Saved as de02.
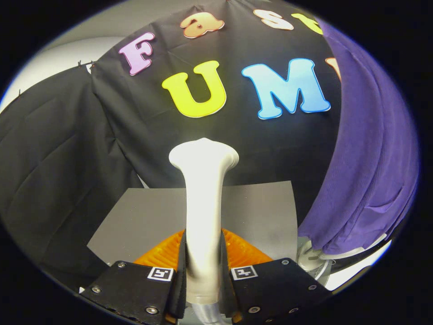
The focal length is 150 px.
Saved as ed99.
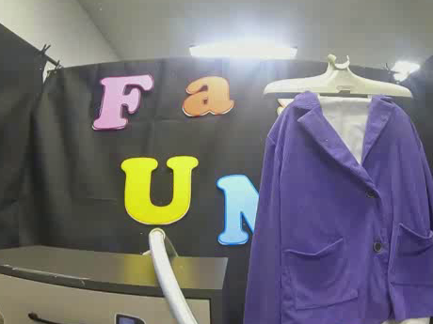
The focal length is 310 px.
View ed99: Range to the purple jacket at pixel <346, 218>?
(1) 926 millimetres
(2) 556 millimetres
(2)
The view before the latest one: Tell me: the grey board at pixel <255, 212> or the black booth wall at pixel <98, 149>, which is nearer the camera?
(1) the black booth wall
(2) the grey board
(2)
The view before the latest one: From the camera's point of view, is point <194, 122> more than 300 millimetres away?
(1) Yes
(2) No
(1)
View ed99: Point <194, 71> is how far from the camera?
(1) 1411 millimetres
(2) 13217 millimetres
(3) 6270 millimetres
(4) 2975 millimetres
(1)
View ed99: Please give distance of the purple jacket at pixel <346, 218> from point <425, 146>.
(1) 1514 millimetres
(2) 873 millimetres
(2)
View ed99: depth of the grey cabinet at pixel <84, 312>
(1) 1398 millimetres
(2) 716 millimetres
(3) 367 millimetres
(3)
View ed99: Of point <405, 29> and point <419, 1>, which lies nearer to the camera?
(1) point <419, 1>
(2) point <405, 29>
(1)
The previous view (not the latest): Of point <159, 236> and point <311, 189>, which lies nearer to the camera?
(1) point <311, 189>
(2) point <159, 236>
(2)
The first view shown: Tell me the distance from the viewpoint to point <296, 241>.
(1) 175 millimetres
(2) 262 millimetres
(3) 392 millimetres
(1)
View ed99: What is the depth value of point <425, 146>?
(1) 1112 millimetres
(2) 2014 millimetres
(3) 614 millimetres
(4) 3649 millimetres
(1)
